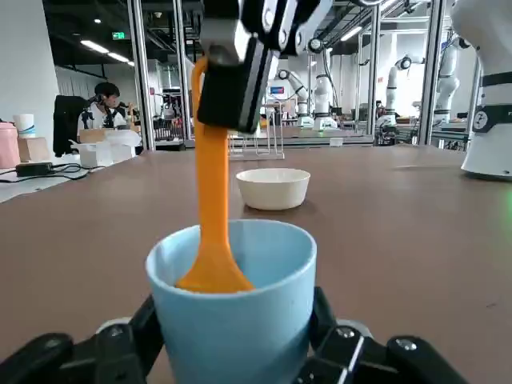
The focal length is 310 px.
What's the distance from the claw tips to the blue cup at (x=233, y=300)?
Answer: Distance is 59 millimeters.
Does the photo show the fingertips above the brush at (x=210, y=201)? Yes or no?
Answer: No.
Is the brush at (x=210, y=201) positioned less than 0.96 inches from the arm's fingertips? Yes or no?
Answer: no
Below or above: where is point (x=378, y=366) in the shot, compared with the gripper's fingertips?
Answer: Point (x=378, y=366) appears below the gripper's fingertips in the shot.
